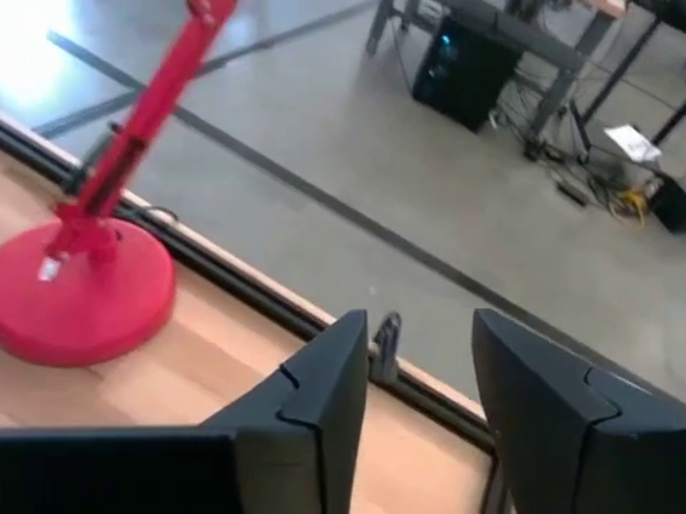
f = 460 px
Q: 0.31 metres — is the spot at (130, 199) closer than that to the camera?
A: Nope.
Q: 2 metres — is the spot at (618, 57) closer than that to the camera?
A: Nope.
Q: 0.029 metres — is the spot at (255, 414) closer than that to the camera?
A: Nope.
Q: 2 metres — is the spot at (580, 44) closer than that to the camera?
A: Nope.
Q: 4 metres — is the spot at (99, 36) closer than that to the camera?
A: Yep.
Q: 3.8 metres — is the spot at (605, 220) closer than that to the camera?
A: Yep.
